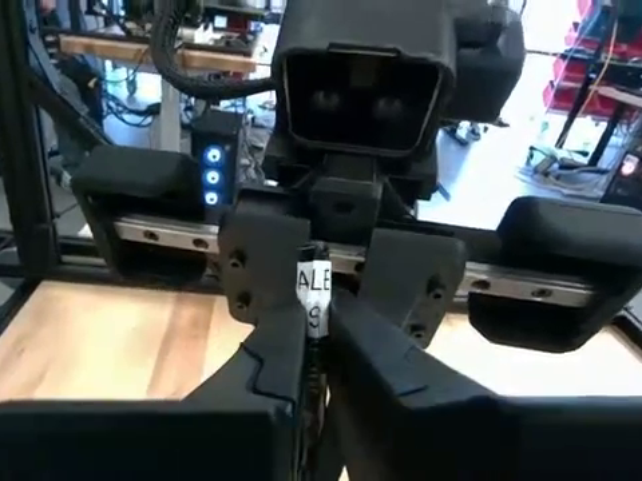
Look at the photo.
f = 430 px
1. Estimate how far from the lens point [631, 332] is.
about 55.1 centimetres
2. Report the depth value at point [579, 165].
about 306.1 centimetres
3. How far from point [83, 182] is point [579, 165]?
about 347.8 centimetres
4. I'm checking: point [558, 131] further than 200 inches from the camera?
no
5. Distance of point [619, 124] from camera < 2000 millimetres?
no
